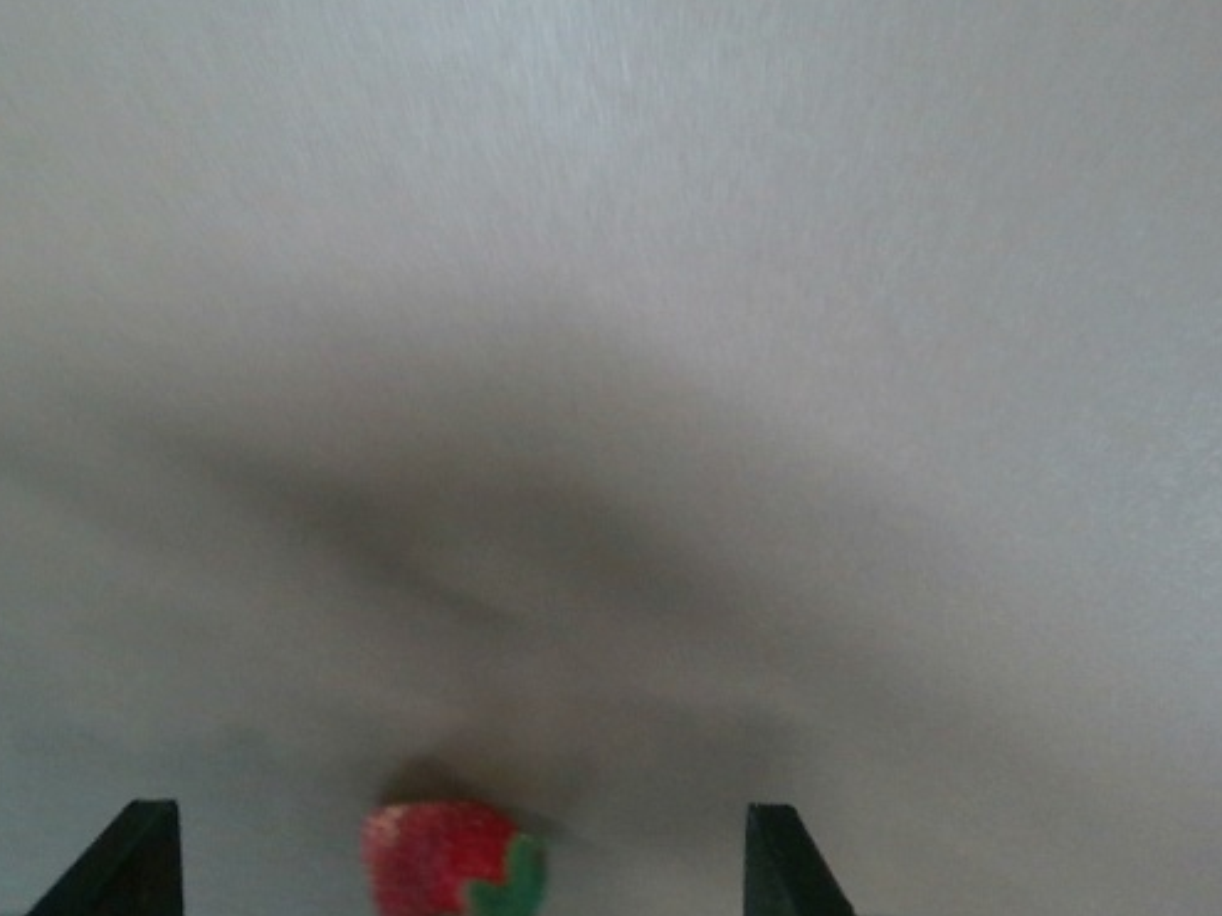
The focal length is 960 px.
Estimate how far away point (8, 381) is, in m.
0.168
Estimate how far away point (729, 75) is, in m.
0.160
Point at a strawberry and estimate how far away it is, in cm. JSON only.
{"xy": [455, 870], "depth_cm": 17.2}
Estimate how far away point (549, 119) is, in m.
0.161
